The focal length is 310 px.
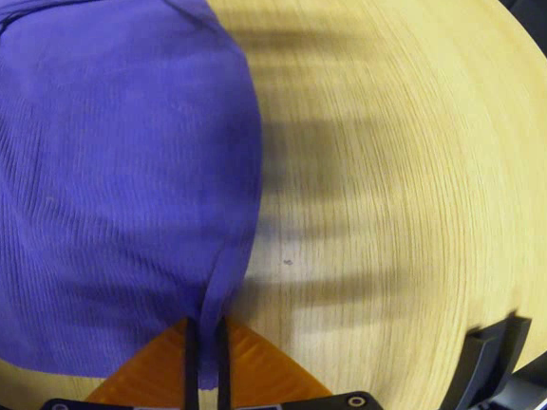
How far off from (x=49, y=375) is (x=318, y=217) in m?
0.187

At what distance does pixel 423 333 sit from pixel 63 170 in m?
0.222

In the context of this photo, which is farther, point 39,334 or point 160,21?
point 160,21

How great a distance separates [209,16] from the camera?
15.9cm

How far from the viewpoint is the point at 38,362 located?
0.112 m

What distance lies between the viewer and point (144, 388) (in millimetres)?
77

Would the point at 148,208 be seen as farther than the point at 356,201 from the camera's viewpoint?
No

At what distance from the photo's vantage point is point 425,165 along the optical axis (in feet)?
0.538

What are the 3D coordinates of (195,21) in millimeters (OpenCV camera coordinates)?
(-41, -131, 157)

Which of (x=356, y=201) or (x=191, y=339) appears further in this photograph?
(x=356, y=201)

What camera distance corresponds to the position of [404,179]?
0.528ft

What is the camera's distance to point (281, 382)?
89 millimetres

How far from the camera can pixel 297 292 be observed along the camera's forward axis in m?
0.145

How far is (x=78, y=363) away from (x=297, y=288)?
0.403 feet

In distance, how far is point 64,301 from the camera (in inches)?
4.65

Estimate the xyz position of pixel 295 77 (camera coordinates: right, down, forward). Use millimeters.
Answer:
(17, -84, 166)

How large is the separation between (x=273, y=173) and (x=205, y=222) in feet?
0.146

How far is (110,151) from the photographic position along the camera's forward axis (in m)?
0.135

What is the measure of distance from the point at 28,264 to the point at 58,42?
168 mm

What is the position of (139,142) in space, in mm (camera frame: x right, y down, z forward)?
(-65, -35, 138)

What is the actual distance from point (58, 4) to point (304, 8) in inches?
7.60
